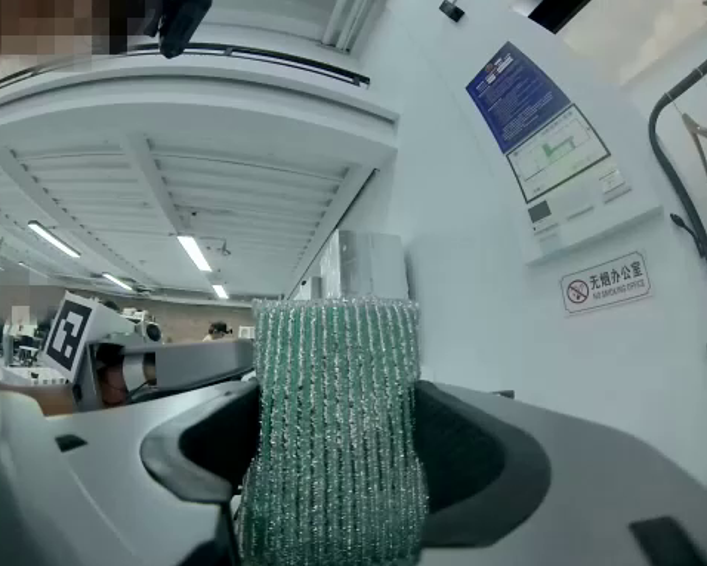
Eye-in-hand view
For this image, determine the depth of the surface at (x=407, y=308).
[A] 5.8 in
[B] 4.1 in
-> [B] 4.1 in
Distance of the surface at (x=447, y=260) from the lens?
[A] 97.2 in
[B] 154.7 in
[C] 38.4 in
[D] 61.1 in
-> [C] 38.4 in
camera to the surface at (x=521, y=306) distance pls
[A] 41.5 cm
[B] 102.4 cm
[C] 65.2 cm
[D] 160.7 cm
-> [C] 65.2 cm
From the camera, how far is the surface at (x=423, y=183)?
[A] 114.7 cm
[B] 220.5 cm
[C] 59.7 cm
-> [A] 114.7 cm
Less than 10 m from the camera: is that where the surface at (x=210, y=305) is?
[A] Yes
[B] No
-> [A] Yes
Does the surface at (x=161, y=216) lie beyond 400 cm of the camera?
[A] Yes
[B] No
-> [B] No
